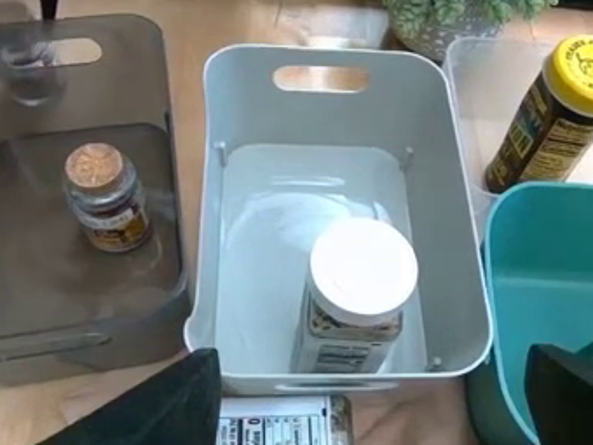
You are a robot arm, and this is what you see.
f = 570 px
aim check on the white-lid jar at (363,257), tolerance 0.009 meters
Answer in JSON.
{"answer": false}
How far from the camera would you say the white-lid jar at (363,257) is, in meters? Answer in JSON.
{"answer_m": 0.235}
How much reach is still needed along the approach axis to get level with the white bin at (321,157), in meters? Answer in JSON.
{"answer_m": 0.303}
Need the left-right offset of the white bin at (321,157) wrt the fingertips. I need it in meters. Answer in JSON. Use signs: + is right.
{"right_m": -0.006}
